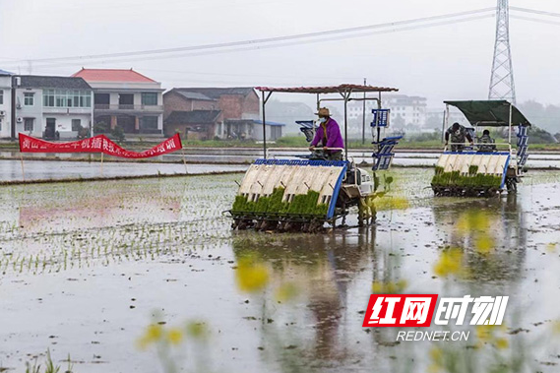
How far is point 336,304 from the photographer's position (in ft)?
30.7

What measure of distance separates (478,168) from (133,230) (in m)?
11.3

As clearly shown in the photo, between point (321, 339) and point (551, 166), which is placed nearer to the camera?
point (321, 339)

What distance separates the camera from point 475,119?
28.2 metres

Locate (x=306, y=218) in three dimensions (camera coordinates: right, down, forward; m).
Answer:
(0.44, 0.53, 15.20)

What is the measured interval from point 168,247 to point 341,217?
5042mm

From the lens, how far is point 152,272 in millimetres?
11359

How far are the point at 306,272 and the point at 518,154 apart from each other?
1650cm

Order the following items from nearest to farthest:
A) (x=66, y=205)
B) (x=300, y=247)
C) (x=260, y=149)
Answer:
(x=300, y=247), (x=66, y=205), (x=260, y=149)

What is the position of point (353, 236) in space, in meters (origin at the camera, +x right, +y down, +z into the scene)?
(1.20, 0.81, 15.01)

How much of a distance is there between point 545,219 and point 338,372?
12.1 m

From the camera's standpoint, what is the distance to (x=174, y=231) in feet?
51.4

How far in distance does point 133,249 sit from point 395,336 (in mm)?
6370

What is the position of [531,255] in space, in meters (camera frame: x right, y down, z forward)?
(3.51, 0.96, 12.89)

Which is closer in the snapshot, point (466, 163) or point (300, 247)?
point (300, 247)

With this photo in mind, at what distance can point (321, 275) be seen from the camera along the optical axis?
11.2 metres

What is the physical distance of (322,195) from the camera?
49.9 ft

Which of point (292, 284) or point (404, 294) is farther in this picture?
point (292, 284)

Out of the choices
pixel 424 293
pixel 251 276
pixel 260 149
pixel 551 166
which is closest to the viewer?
pixel 251 276

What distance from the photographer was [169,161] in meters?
46.0

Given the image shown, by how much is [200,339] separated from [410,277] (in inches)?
158

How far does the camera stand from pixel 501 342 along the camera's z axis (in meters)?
5.45

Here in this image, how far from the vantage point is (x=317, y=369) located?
6.85 m
